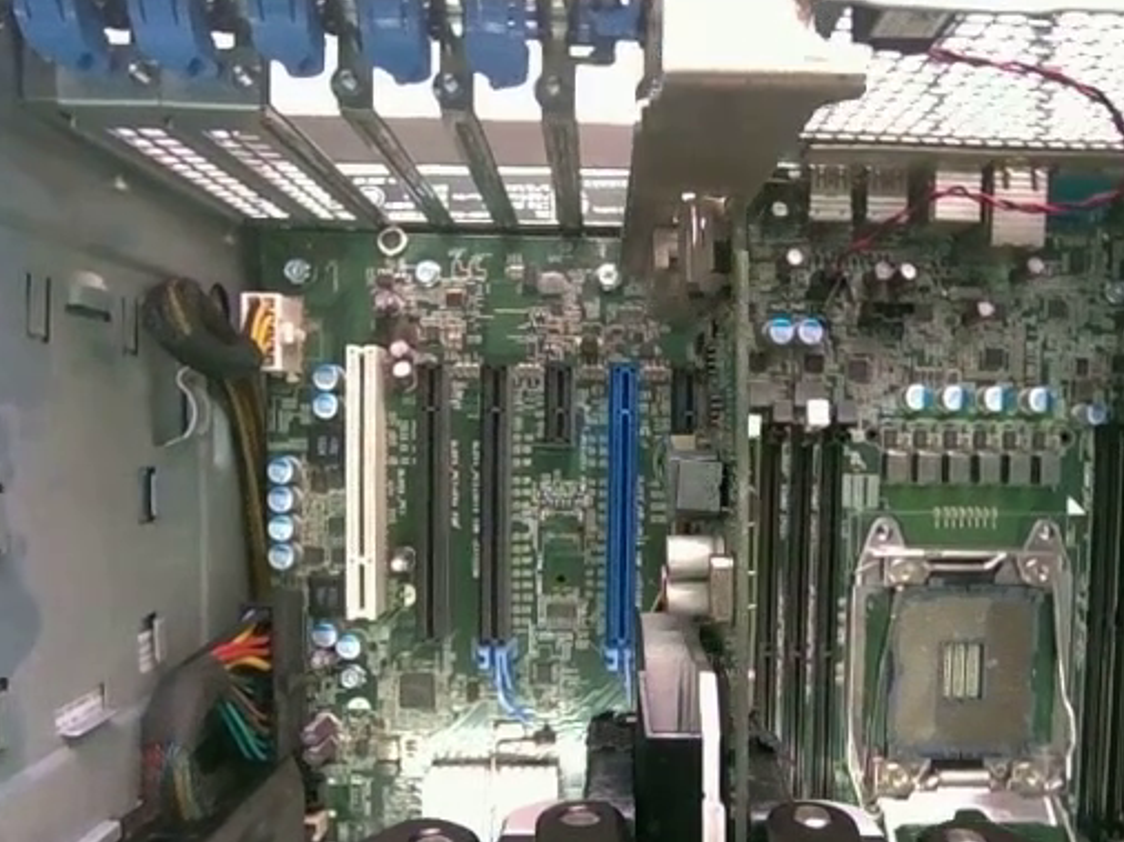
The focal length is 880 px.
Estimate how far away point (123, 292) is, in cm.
21.2
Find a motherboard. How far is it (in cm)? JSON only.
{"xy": [969, 378], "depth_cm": 29.1}
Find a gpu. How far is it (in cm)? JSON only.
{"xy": [678, 774], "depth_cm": 11.7}
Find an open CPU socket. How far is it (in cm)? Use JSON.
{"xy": [956, 676], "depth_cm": 29.5}
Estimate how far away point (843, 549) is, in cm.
29.2
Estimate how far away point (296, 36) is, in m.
0.16
